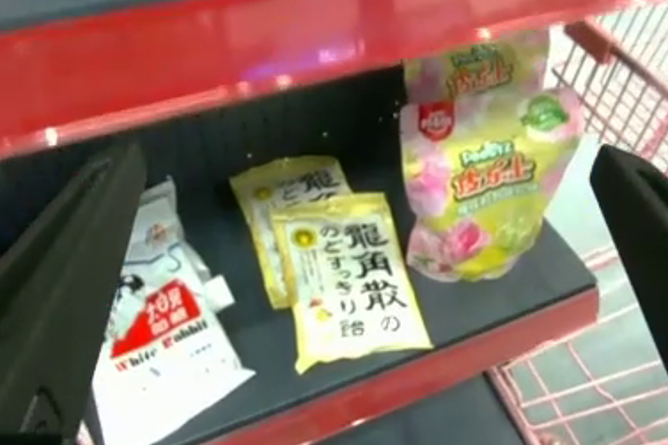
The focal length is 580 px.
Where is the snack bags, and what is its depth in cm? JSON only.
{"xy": [348, 268], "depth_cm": 59.5}
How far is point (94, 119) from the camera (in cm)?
21.3
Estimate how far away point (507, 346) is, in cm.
60.0
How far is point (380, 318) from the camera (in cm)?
56.6
